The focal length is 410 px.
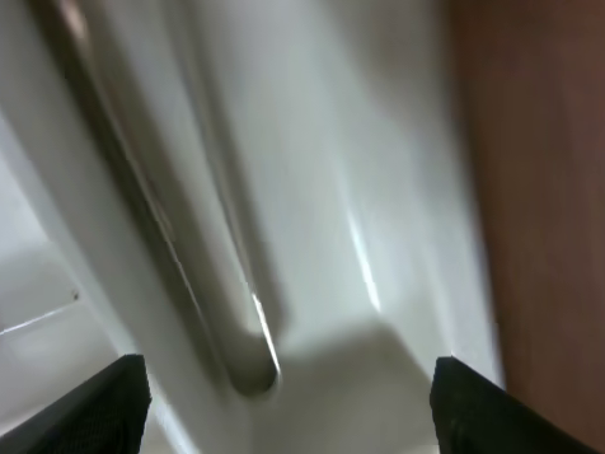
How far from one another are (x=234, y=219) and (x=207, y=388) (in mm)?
72

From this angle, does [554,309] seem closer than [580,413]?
Yes

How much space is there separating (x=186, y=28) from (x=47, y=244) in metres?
0.094

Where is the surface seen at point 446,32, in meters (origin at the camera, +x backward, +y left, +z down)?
(-0.157, -0.054, -0.073)

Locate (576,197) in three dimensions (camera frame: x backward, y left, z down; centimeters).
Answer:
(-19.5, -12.7, -1.4)

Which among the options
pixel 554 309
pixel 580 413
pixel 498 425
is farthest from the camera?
pixel 580 413

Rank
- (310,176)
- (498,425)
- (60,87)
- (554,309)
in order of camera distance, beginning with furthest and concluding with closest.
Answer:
1. (554,309)
2. (310,176)
3. (60,87)
4. (498,425)

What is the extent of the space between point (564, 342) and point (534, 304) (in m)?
0.036

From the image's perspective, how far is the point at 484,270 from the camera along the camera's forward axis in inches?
7.76

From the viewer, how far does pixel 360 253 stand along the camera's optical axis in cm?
17.8

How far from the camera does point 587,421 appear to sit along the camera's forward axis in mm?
251

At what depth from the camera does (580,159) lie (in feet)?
0.621

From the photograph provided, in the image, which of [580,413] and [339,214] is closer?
[339,214]

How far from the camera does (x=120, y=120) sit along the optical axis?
141mm

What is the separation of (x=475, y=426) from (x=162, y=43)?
14.1cm

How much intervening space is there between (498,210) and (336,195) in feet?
0.255

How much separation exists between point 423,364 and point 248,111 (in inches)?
5.19

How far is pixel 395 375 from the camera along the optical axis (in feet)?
0.605

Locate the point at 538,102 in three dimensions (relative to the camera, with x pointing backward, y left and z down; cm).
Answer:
(-17.6, -9.9, -5.2)

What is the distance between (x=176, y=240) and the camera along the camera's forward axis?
0.160 metres

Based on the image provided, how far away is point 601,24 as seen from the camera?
17.1 cm

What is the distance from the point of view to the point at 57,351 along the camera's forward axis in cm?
14.2

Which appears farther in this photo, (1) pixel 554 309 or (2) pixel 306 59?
(1) pixel 554 309
